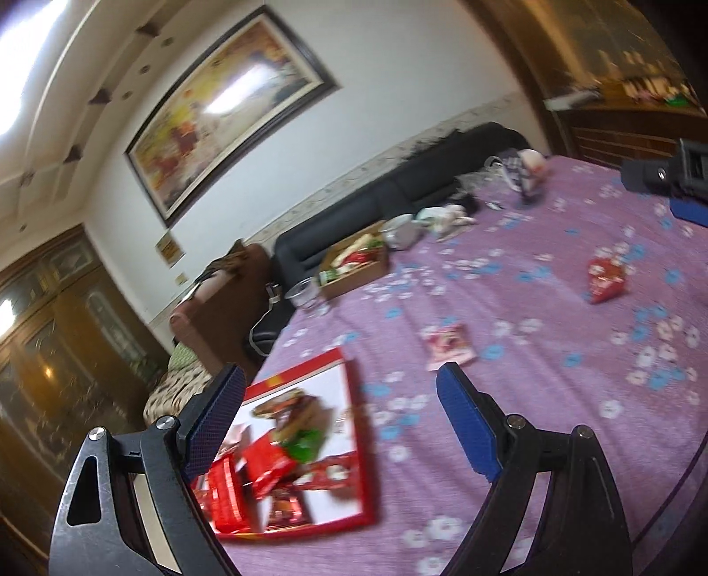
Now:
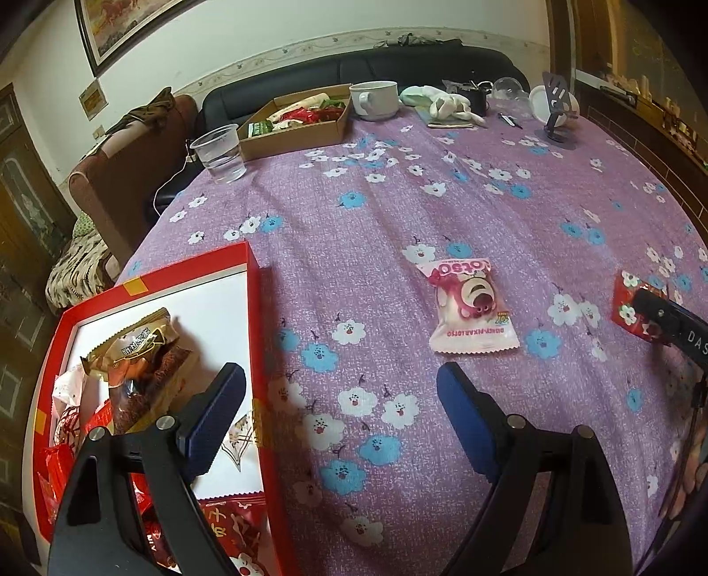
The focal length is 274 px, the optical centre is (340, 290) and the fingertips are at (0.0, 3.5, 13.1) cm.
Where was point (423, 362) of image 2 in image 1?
[429, 378]
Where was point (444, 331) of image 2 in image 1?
[435, 361]
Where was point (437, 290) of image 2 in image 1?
[431, 345]
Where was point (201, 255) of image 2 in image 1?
[311, 359]
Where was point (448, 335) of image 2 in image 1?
[437, 362]
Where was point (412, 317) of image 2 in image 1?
[422, 361]
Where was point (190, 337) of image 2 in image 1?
[311, 396]
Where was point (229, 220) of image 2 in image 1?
[325, 340]
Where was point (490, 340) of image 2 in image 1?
[460, 358]
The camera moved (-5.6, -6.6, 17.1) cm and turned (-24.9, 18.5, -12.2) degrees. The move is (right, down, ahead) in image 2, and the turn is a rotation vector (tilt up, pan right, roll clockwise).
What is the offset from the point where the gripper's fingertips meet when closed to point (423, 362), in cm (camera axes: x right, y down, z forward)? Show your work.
Same point in image 1: (429, 378)
Lens distortion: too large to triangulate
Depth ≈ 14.6 cm
Right of the camera ≈ 4.7 cm
Down from the camera ≈ 4.0 cm
Offset = (right, down, depth) - fingertips = (4.7, 4.0, 14.6) - (0.0, 3.5, 13.1) = (4.7, 0.5, 1.5) cm
If I closed now, would that point be between the fingertips? maybe
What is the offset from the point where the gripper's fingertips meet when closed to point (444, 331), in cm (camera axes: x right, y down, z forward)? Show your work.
Same point in image 1: (435, 361)
Lens distortion: small
Without the rotation = (435, 361) rotated by (24.9, -18.5, 12.2) degrees = (338, 247)
Parallax in x = 338 - 444 = -106 px
Pixels from centre = 338 - 340 = -2 px
Depth = (focal length × move right - pixels from centre × move ahead) / parallax = (274 × (-5.6) - (-2) × 17.1) / (-106) = (-1534.4 - (-34.2)) / (-106) = -1500.2 / (-106) = 14.2 cm
Right of the camera ≈ 5.8 cm
Down from the camera ≈ 2.2 cm
Offset = (right, down, depth) - fingertips = (5.8, 2.2, 14.2) - (0.0, 3.5, 13.1) = (5.8, -1.3, 1.1) cm
If I closed now, would that point be between the fingertips? no
